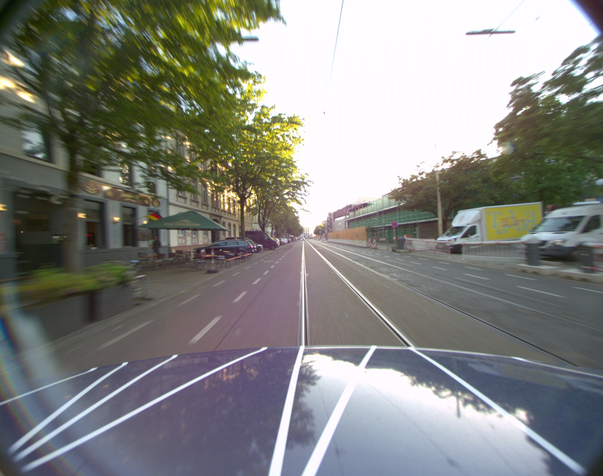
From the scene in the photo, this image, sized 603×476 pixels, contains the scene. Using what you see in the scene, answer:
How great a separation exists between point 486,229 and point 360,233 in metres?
17.6

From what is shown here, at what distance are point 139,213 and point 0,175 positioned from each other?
20.5 feet

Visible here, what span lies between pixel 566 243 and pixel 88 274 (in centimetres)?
1696

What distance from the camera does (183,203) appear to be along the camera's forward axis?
1884cm

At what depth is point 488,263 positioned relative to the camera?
37.3 feet

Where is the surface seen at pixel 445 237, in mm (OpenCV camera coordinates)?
(10989, -184, 16264)

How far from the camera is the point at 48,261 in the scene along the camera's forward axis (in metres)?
9.68

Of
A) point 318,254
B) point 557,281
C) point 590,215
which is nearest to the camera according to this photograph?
point 557,281

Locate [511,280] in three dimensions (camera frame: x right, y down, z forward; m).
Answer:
(7.31, 1.42, 7.41)

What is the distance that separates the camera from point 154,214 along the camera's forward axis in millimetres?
15358

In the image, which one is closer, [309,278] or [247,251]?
[309,278]

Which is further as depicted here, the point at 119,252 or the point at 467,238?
the point at 467,238

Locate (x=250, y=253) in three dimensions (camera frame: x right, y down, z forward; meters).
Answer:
(-4.18, 1.04, 16.91)

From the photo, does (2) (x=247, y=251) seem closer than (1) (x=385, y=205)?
Yes

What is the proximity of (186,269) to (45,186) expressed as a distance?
6409 mm

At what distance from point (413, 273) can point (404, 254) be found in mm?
9728

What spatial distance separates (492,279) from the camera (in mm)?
7787

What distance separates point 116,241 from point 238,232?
864 inches

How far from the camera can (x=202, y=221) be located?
1138 centimetres

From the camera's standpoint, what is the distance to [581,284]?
671cm

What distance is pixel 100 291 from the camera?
4.18 meters

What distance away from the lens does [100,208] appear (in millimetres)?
11195

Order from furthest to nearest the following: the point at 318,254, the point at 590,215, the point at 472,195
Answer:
1. the point at 472,195
2. the point at 318,254
3. the point at 590,215
